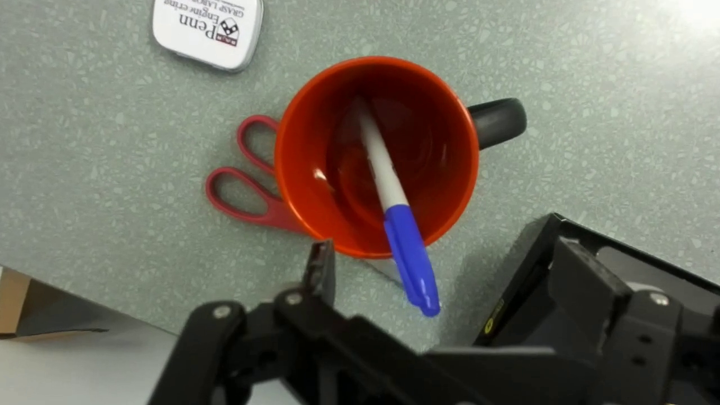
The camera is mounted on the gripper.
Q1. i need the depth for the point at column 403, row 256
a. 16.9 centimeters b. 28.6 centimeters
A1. a

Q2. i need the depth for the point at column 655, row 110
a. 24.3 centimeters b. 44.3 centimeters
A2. a

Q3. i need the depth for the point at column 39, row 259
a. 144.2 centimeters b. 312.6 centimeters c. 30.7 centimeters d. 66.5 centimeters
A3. c

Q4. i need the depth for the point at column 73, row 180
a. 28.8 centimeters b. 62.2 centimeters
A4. a

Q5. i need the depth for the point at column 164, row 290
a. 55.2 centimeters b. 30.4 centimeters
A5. b

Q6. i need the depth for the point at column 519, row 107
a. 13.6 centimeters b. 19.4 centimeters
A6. b

